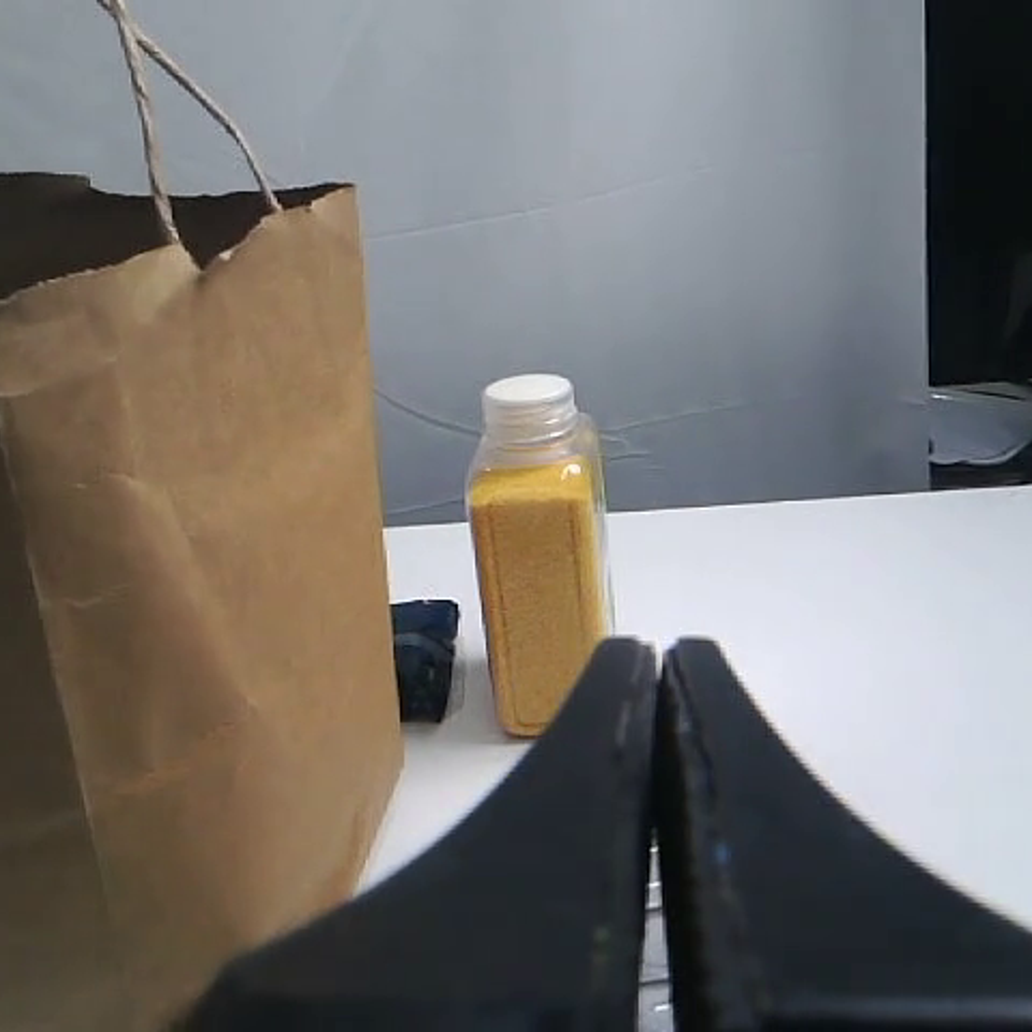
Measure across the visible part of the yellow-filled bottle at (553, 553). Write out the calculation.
Real size ≈ 5.5 cm
Edge pixels: (477, 558), (602, 550)
Size in the image = √((602 − 477)² + (558 − 550)²) = 125 px
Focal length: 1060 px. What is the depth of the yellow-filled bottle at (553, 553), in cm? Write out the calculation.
Distance = focal length × real size / size in the image = 1060 × 5.5 / 125 = 46.6 cm
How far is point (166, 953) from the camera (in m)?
0.297
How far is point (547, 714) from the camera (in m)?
0.500
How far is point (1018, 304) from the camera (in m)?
1.305
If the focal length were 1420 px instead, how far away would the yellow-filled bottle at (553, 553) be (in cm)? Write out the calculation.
Distance = focal length × real size / size in the image = 1420 × 5.5 / 125 = 62.5 cm
